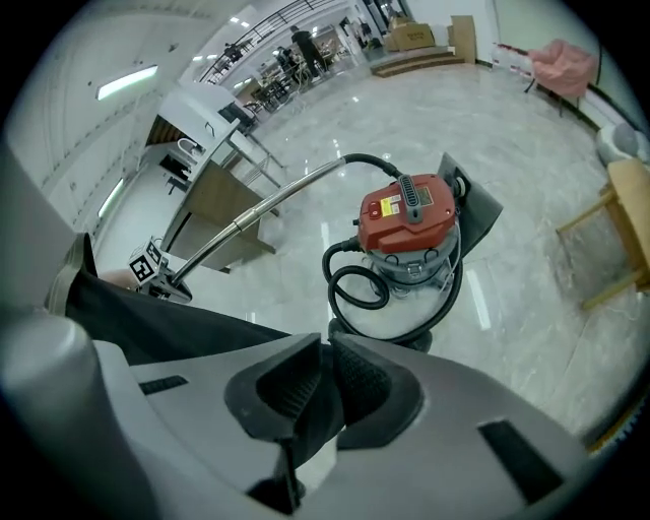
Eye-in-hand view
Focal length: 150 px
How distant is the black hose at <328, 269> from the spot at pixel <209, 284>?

My estimate is 182.7 cm.

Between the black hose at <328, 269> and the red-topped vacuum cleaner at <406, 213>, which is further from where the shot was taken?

It would be the black hose.

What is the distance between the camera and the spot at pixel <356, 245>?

About 56.6 cm from the camera.

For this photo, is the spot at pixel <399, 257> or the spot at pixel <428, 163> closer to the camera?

The spot at pixel <399, 257> is closest.

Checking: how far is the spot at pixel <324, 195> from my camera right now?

116.2 cm.

